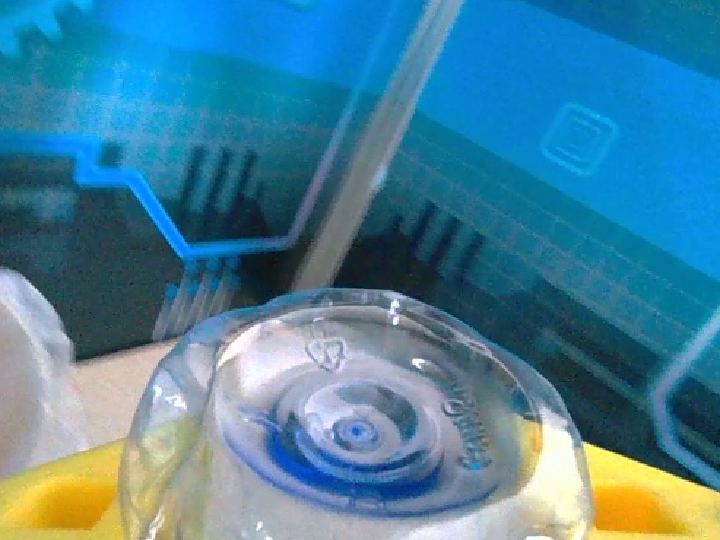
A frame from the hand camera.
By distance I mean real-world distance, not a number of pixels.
distance pixel 403,358 to pixel 79,136	20.9 inches.
pixel 592,267 depth estimate	28.8 inches.
pixel 577,349 ↔ pixel 175,130 distance	22.3 inches.
pixel 140,139 vs pixel 390,280 farther	Pixel 390,280.
pixel 577,349 depth	29.8 inches.
nearest pick (pixel 403,358, pixel 175,130)	Pixel 403,358.
